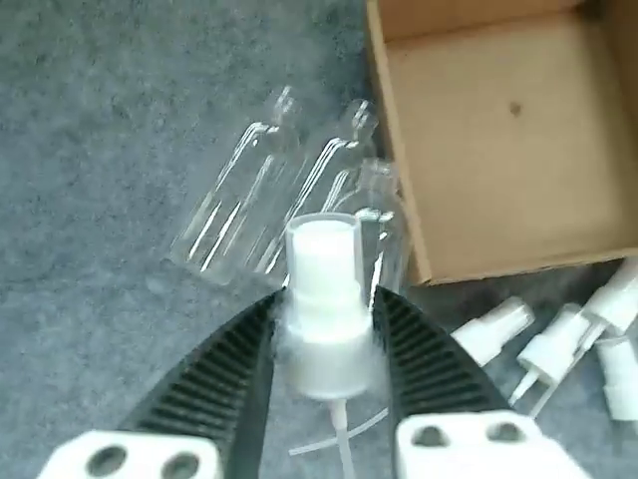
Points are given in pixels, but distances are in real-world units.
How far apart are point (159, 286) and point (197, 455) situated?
0.201 meters

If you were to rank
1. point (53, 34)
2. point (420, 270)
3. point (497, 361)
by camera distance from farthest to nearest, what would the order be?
point (53, 34), point (497, 361), point (420, 270)

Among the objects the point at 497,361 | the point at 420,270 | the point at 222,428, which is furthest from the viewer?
the point at 497,361

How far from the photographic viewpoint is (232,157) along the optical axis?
10.60 inches

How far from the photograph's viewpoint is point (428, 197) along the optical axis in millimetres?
262

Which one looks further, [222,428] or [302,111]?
[302,111]

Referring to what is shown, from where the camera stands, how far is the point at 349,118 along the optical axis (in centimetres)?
27.1

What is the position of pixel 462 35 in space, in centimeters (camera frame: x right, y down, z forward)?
(8.7, -12.3, 27.3)

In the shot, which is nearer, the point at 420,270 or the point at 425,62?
the point at 420,270

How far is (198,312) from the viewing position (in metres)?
0.257

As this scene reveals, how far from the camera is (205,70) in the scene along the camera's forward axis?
277mm

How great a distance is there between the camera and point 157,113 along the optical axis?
274 mm

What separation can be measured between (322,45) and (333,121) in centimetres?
4.9

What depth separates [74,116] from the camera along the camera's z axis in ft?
0.901

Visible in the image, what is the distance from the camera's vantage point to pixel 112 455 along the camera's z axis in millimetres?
74

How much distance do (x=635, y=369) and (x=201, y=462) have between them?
9.63 inches

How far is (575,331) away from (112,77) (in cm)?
30.3

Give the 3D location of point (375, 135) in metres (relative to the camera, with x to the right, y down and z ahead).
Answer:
(0.034, -0.062, 0.270)

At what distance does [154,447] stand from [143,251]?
20.5cm

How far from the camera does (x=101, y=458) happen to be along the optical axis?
73mm

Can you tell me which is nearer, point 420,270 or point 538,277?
point 420,270

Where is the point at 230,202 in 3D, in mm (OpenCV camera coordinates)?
(-52, -22, 265)

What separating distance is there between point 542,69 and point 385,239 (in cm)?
15.7
